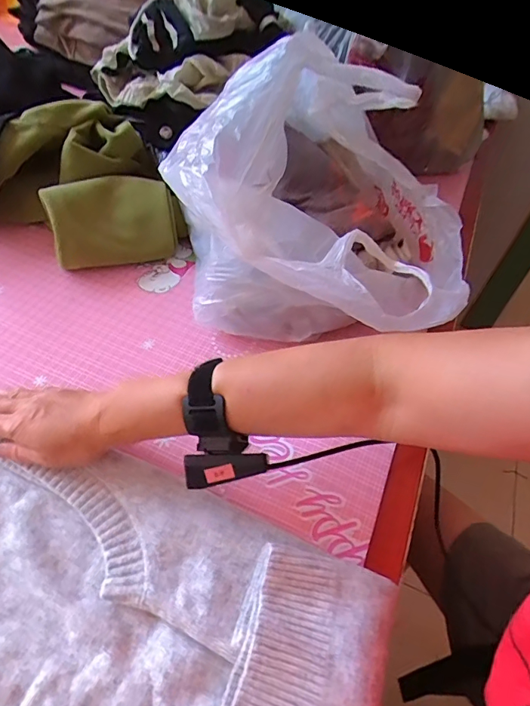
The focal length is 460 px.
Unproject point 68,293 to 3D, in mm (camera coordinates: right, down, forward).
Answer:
(-246, -75, 570)

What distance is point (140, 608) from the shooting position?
34.9cm

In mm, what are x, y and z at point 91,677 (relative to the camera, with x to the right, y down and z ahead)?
(-123, 230, 322)

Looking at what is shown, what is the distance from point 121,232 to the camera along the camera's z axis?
59.9cm

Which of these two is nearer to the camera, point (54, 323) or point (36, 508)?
point (36, 508)

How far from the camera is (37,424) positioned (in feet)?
1.278

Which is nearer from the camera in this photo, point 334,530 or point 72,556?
point 72,556

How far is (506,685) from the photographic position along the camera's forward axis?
314 millimetres

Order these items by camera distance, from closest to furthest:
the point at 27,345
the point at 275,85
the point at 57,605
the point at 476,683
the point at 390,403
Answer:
the point at 390,403
the point at 57,605
the point at 275,85
the point at 27,345
the point at 476,683

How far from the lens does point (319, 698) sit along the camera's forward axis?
0.307 m

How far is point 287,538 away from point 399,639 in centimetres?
76.3

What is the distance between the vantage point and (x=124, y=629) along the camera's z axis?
1.138 ft

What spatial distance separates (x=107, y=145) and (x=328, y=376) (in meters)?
0.484

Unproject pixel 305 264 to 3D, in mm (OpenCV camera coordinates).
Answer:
(39, -86, 444)

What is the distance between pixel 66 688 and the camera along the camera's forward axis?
319 millimetres

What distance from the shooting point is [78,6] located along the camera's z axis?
2.710 feet

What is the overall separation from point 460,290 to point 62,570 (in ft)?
1.473

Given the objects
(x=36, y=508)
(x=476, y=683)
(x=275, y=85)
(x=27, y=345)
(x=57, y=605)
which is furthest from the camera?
(x=476, y=683)

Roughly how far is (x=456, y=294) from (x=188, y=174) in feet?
0.996

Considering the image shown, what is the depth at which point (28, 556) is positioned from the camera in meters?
0.370

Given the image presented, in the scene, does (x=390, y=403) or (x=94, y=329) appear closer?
(x=390, y=403)

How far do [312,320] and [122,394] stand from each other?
0.231m

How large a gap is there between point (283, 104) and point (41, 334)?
0.367 metres
